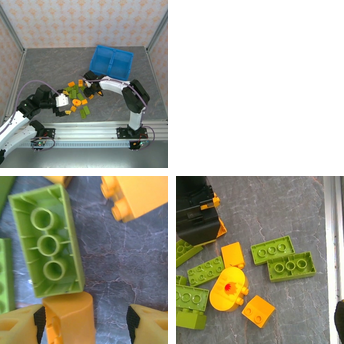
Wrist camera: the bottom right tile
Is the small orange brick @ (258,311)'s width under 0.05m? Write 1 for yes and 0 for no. 1
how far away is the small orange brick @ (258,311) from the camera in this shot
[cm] Around 23.5cm.
